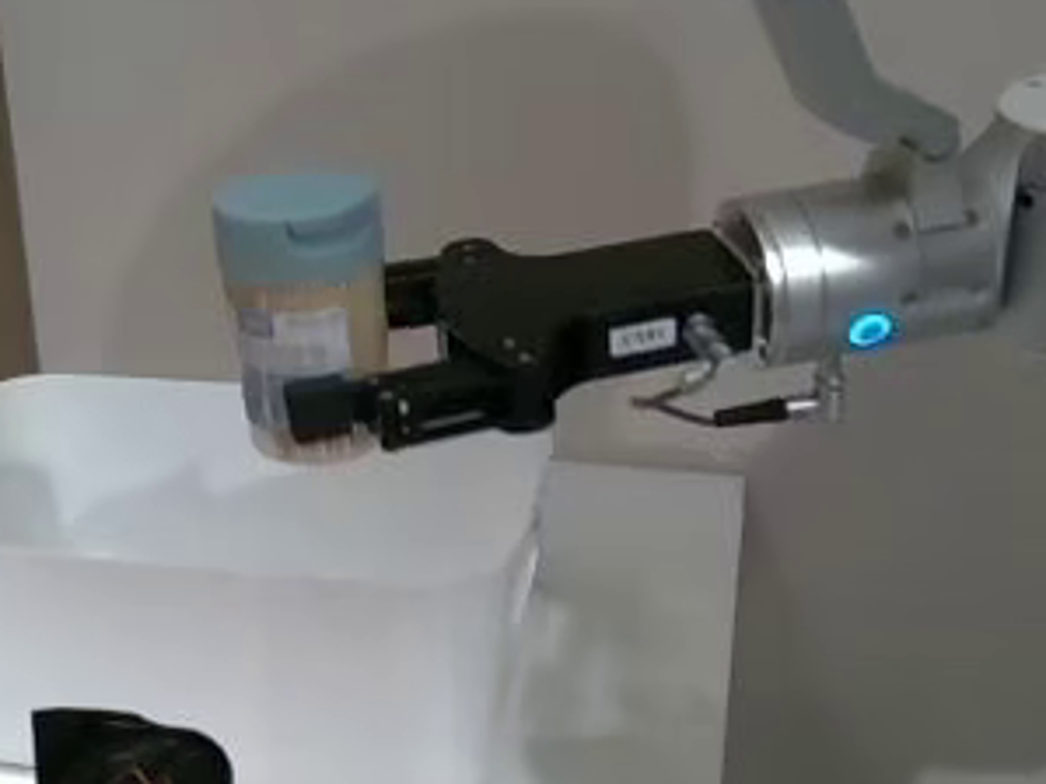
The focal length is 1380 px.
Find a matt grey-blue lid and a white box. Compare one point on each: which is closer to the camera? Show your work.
Matt grey-blue lid: pixel (288, 229), depth ≈ 38.4 cm
White box: pixel (134, 614), depth ≈ 54.7 cm
Compare the depths: 38.4 < 54.7
Closer: matt grey-blue lid
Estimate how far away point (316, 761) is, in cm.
56.2
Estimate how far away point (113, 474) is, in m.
0.74
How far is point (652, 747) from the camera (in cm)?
62.2
